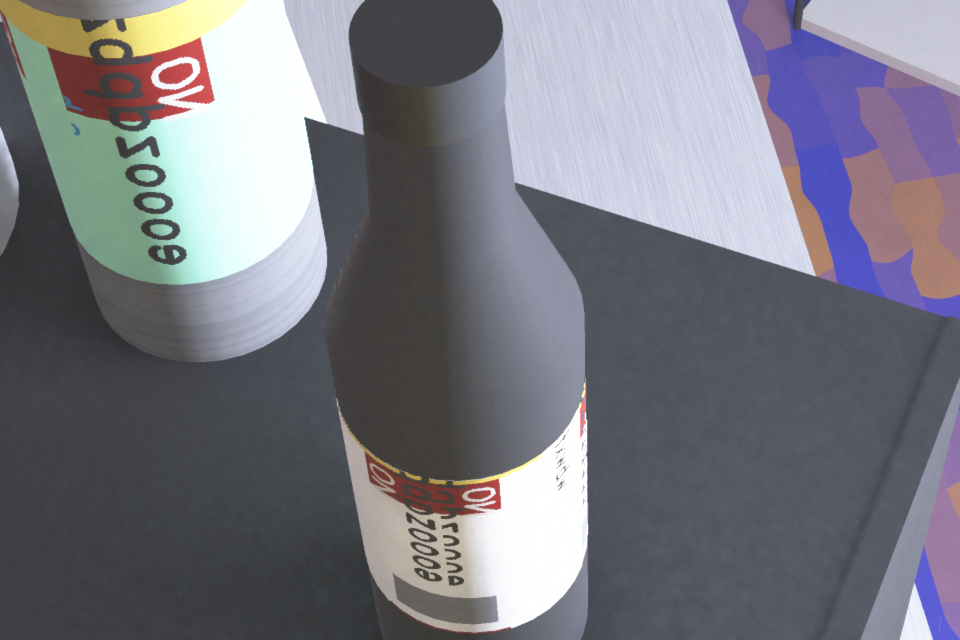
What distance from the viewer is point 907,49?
8.076 ft

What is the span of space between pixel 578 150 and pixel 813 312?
766mm

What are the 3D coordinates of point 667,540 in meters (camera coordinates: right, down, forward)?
(0.054, 0.064, 0.585)

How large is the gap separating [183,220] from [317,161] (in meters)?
0.110

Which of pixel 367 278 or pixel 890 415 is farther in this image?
pixel 890 415

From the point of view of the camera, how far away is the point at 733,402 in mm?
612

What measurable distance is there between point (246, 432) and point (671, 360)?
0.132 m

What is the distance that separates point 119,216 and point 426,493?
0.510ft

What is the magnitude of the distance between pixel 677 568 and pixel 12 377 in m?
0.216

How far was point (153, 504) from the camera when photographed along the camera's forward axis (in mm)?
601

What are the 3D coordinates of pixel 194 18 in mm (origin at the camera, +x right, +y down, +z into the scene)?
(-73, -78, 519)

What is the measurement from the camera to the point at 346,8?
4.856 ft

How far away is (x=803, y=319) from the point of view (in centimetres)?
62.9

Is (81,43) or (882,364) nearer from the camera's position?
(81,43)

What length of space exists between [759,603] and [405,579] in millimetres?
115

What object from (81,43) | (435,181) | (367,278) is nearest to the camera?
(435,181)

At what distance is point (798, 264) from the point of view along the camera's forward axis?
1.319 m

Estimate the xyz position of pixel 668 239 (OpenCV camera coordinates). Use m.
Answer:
(0.061, -0.026, 0.651)

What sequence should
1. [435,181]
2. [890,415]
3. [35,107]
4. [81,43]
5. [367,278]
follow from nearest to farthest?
[435,181], [367,278], [81,43], [35,107], [890,415]

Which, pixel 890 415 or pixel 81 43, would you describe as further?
pixel 890 415

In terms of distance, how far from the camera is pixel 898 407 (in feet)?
1.995

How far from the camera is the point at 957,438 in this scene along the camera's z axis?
214.6 centimetres

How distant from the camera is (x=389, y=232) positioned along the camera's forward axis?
42.1cm
